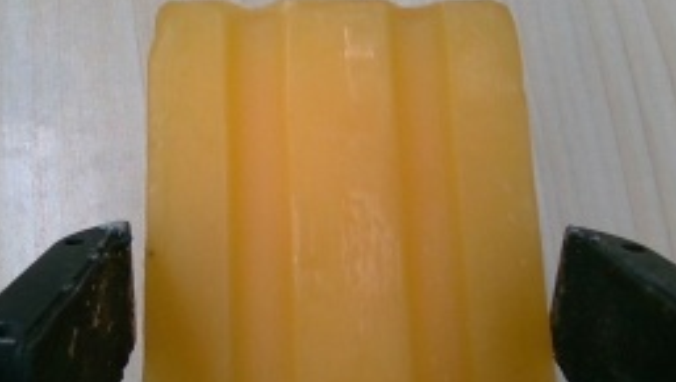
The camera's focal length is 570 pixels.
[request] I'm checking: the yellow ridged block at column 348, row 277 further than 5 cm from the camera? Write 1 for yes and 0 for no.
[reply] 1
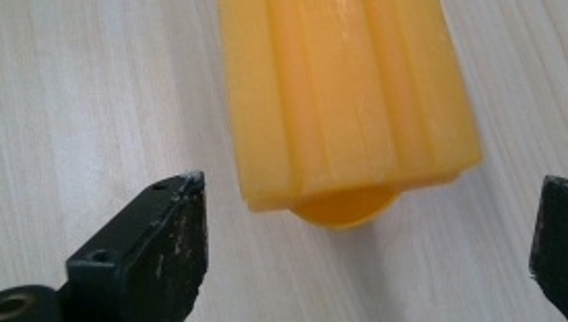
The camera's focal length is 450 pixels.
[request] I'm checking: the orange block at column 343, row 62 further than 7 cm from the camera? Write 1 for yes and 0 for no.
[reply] 1
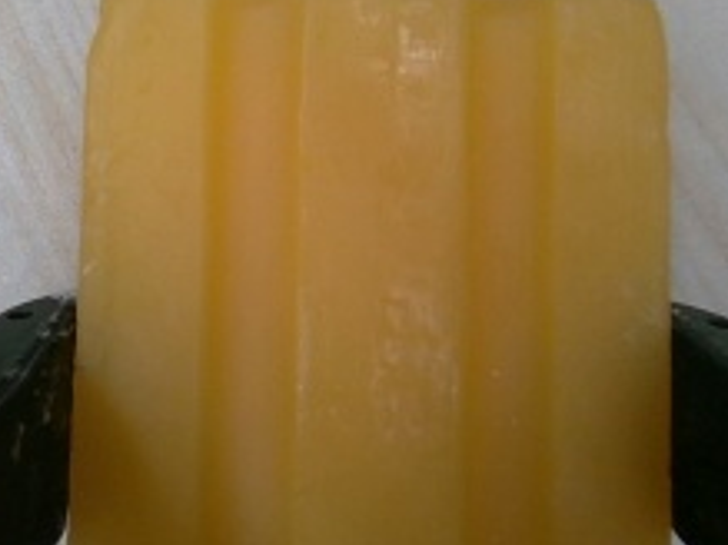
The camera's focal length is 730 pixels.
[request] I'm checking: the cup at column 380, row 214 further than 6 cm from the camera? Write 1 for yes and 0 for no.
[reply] 1
